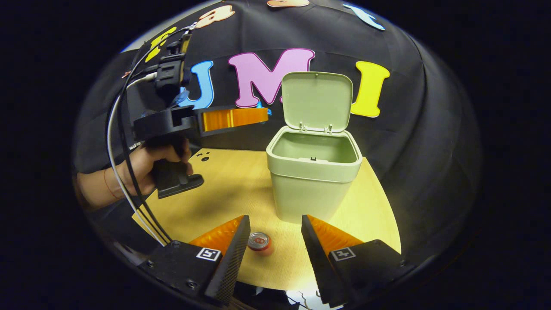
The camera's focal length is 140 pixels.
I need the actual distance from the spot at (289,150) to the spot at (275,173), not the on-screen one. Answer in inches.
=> approx. 7.5 inches
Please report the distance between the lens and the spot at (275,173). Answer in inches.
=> approx. 10.9 inches
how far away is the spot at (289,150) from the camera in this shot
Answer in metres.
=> approx. 0.451 metres
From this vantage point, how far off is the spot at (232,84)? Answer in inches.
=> approx. 19.1 inches
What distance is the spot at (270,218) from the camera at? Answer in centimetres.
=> approx. 40.7 centimetres
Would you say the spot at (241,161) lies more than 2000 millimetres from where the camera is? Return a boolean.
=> false
